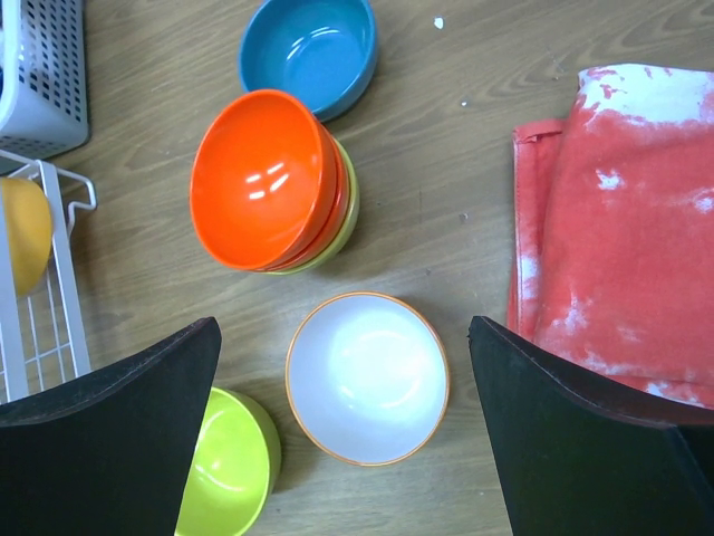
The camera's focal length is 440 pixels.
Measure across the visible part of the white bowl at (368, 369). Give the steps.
Actual span ≈ 11.0 cm
Opposite edges: (367, 293), (367, 465)
Apparent span = 465 - 293 = 172 px
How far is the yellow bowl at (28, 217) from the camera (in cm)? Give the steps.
Actual span ≈ 9.1 cm
Opposite edges: (23, 179), (36, 282)
Apparent span = sqrt((36 - 23)^2 + (282 - 179)^2) = 104 px
Distance from the camera = focal length * actual span / apparent span = 440 * 9.1 / 104 = 38.5 cm
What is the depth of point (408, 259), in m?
0.338
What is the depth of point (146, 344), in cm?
40.7
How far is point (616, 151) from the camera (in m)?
0.250
